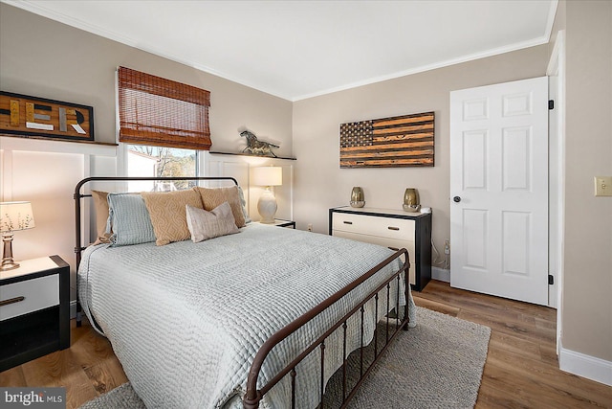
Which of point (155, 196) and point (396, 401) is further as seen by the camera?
point (155, 196)

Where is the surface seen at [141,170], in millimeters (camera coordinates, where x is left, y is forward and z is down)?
(1643, 2922, -343)

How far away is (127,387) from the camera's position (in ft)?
5.36

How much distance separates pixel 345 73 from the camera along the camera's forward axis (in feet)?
11.8

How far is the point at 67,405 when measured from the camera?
151 cm

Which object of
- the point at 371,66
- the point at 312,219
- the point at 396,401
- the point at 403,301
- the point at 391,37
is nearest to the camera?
the point at 396,401

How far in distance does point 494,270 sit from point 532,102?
1626 millimetres

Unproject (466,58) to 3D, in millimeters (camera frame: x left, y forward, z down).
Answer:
(-1703, 3119, -1545)

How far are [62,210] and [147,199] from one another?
71cm

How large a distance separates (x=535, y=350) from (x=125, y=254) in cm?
288

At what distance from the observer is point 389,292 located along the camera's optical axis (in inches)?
76.7

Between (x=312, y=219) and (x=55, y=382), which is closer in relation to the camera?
(x=55, y=382)

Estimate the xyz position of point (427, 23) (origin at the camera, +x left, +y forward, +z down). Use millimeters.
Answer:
(-1028, 2473, -1523)

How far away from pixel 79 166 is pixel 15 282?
1.02 metres

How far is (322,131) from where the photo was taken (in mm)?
4297

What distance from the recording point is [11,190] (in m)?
2.13

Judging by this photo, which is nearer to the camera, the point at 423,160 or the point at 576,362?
the point at 576,362

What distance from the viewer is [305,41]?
2789 mm

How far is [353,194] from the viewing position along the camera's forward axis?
3.82 m

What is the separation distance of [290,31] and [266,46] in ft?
1.28

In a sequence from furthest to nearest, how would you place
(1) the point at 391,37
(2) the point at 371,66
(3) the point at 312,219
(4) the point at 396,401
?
(3) the point at 312,219
(2) the point at 371,66
(1) the point at 391,37
(4) the point at 396,401

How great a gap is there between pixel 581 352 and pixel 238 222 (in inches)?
105

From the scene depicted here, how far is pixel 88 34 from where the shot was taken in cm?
249
